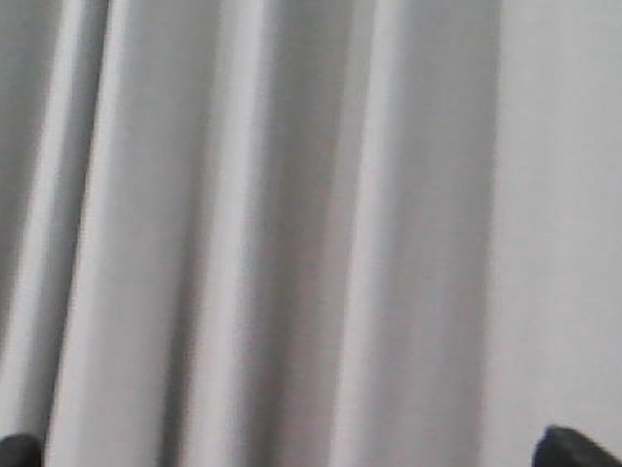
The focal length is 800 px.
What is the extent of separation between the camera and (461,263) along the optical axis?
0.619m

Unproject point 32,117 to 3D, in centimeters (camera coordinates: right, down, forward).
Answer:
(-25.2, -10.5, 73.2)

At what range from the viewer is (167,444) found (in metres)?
0.640

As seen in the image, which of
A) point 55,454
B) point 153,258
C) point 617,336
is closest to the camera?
point 617,336

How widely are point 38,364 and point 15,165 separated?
0.194m

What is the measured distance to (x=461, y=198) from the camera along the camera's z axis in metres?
0.629

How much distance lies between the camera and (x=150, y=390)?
2.070 ft

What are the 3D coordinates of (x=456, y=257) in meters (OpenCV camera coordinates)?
(0.111, 0.018, 0.618)

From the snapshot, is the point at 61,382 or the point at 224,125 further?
the point at 224,125

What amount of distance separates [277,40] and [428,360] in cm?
28.1

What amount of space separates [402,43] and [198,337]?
0.931 ft

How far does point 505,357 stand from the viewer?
601mm

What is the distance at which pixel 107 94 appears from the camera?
0.659 m

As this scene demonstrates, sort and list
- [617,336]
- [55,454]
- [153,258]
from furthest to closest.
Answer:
1. [153,258]
2. [55,454]
3. [617,336]

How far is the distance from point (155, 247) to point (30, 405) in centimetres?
15.8

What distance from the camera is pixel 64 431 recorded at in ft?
2.000

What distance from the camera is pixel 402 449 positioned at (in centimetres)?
57.7

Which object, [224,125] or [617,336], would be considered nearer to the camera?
[617,336]

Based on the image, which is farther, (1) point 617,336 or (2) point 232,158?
(2) point 232,158

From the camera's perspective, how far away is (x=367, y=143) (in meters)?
0.611

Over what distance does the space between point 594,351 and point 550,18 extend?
0.262m

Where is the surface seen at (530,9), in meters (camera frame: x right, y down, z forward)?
(0.175, -0.179, 0.658)

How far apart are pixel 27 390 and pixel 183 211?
0.190m
